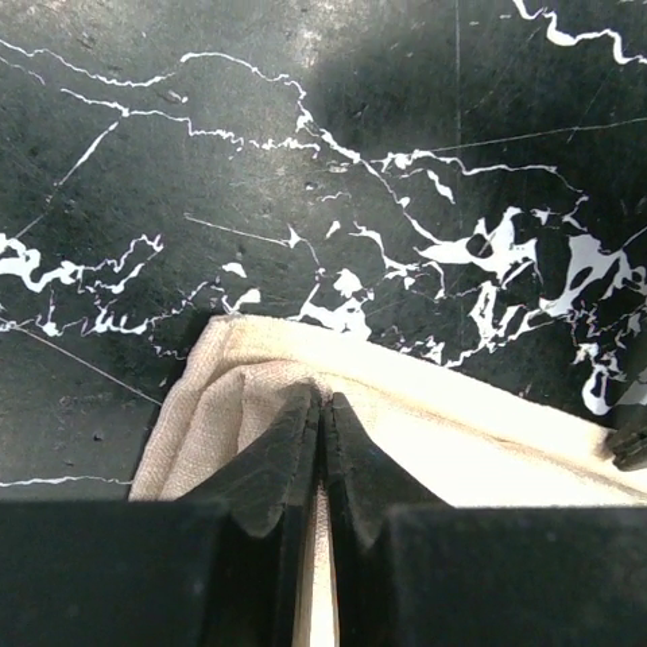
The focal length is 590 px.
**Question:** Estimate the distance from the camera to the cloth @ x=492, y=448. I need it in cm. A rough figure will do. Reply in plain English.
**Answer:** The cloth @ x=492, y=448 appears at a camera distance of 19 cm.

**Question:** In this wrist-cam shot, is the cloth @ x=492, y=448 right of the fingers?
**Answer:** yes

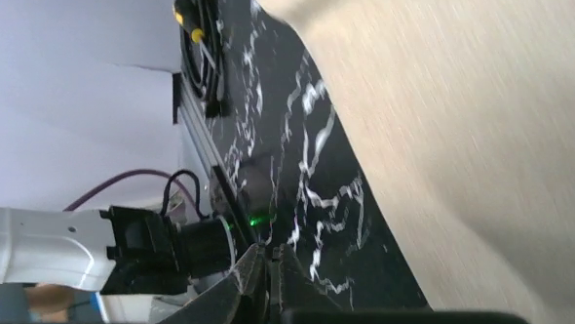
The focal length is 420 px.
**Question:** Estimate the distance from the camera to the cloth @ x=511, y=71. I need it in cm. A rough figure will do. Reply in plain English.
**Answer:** The cloth @ x=511, y=71 appears at a camera distance of 14 cm.

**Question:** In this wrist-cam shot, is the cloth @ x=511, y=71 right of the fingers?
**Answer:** yes

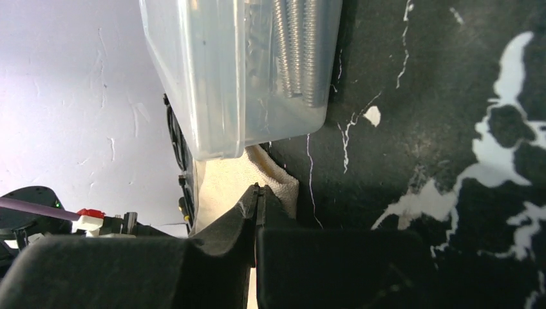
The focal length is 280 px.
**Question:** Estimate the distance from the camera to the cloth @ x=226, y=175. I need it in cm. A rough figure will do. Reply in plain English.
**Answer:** The cloth @ x=226, y=175 appears at a camera distance of 19 cm.

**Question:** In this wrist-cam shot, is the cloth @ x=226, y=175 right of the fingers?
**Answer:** no

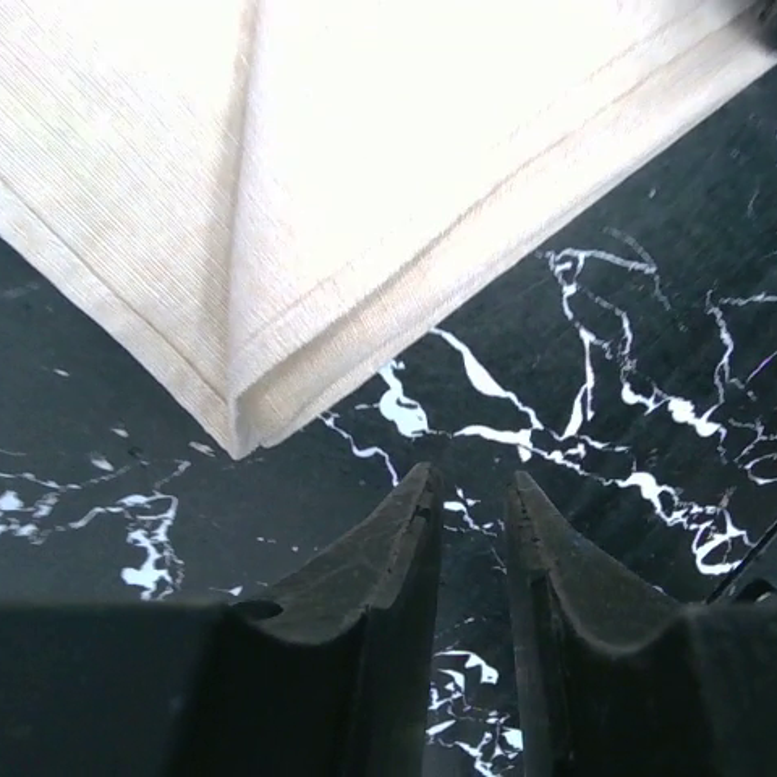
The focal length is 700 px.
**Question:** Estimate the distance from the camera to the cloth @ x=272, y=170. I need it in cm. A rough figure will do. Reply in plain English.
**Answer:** The cloth @ x=272, y=170 appears at a camera distance of 18 cm.

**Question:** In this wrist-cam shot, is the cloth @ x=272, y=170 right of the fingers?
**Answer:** no

